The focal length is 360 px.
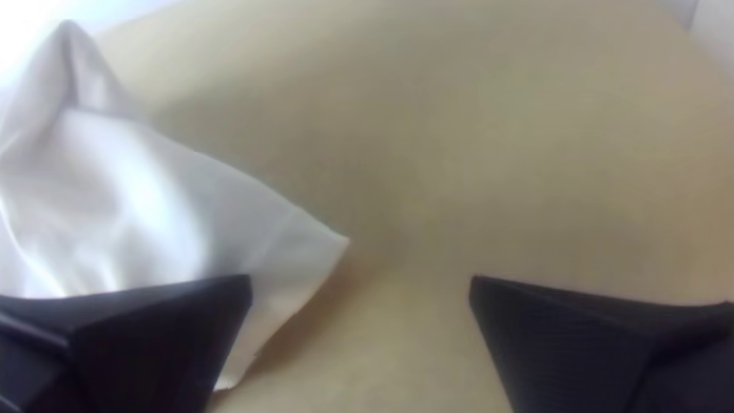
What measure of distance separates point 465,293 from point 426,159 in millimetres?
66

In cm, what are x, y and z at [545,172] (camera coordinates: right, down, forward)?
(8.3, -1.5, 15.4)

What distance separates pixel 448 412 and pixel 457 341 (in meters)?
0.026

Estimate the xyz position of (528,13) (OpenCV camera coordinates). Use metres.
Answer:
(0.123, -0.145, 0.226)

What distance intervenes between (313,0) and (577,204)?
256 millimetres

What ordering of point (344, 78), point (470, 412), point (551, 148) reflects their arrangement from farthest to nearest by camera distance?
point (344, 78) > point (551, 148) > point (470, 412)

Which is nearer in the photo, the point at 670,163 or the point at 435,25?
the point at 670,163

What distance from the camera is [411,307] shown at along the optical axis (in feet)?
0.432

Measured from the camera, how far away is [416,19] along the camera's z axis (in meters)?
0.232

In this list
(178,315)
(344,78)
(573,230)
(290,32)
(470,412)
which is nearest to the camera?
(178,315)

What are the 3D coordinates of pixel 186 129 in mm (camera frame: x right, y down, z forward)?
(-113, -48, 203)

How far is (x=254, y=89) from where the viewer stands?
212 mm

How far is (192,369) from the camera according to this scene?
0.218 ft

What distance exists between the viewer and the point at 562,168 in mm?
154

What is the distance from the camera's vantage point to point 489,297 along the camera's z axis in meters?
0.095

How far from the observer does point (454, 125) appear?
0.175 metres

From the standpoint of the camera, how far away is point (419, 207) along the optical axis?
15.4 cm

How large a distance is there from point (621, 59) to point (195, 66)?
31.3cm

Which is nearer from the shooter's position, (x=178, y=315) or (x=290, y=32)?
(x=178, y=315)

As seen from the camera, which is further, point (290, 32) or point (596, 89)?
point (290, 32)

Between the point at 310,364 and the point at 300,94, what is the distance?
14.8 cm

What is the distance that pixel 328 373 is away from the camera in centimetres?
12.2

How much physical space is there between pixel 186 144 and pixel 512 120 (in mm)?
184
